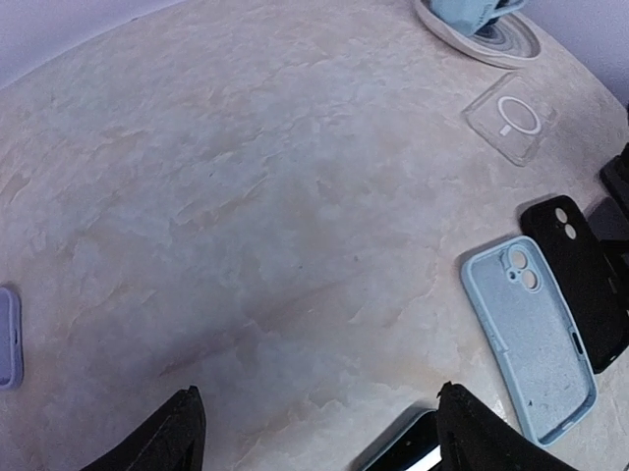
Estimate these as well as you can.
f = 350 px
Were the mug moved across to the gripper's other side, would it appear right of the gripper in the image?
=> No
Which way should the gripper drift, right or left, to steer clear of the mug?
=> Left
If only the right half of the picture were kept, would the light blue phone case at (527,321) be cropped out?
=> No
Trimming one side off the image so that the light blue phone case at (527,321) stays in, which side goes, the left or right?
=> Left
